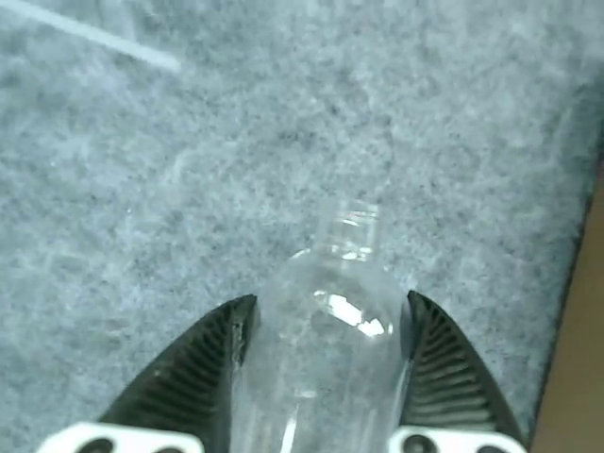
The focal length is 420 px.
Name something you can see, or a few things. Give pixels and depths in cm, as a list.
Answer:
- bottle (326,377): 11.9 cm

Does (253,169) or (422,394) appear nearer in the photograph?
(422,394)

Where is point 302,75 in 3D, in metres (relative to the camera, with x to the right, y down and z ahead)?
(-0.003, -0.044, 0.122)

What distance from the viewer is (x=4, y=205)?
11.9 cm

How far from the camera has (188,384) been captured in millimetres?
84

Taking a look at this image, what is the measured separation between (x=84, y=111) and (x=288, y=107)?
57mm

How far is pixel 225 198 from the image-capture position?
0.124 metres

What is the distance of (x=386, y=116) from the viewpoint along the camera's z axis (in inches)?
4.93

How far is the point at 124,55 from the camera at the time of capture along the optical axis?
119mm

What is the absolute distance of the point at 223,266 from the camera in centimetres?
12.5

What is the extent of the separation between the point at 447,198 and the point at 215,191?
0.227ft

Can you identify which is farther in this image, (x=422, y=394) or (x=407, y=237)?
(x=407, y=237)

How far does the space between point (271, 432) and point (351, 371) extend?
0.029 m

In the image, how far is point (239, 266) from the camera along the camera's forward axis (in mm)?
126

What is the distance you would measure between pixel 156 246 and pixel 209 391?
0.173 feet

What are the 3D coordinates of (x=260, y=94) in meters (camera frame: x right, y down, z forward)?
(-0.015, -0.038, 0.122)

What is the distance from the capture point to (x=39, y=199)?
0.120 meters

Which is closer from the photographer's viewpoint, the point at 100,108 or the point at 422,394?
the point at 422,394
